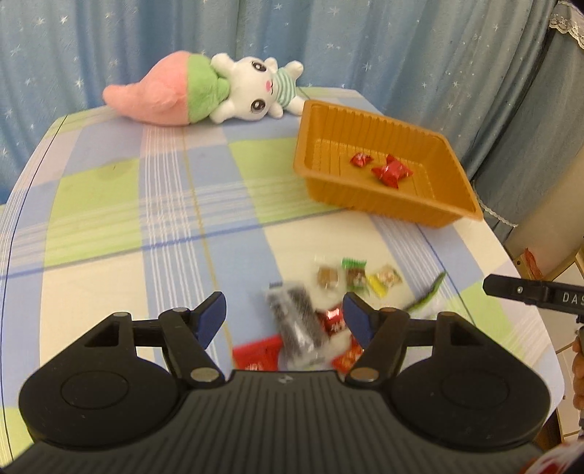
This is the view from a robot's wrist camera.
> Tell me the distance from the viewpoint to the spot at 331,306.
0.280 meters.
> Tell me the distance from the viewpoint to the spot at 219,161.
0.397 meters.
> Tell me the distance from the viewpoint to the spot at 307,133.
0.357 meters.
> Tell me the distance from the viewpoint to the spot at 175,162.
0.385 meters.
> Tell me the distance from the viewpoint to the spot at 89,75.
0.448 meters.
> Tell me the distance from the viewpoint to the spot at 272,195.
0.367 meters.
